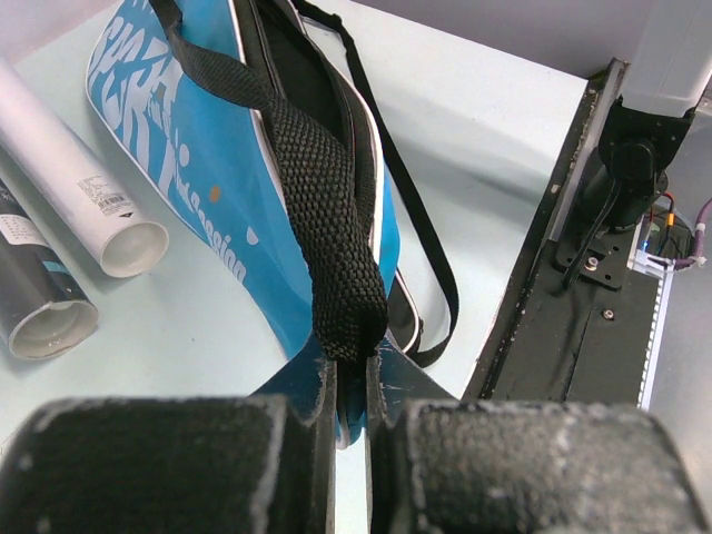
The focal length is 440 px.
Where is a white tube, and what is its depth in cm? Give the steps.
Location: (127, 244)
Opposite edges: (43, 194), (89, 150)
Size in the image = sqrt((89 - 43)^2 + (194 - 150)^2) = 64 px
Real size ≈ 6.1 cm
Depth = focal length * real size / size in the image = 440 * 6.1 / 64 = 41.9 cm
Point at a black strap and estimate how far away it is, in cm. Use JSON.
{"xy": [424, 227], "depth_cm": 46.8}
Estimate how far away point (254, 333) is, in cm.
39.9
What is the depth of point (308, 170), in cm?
10.9
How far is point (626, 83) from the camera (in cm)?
35.4
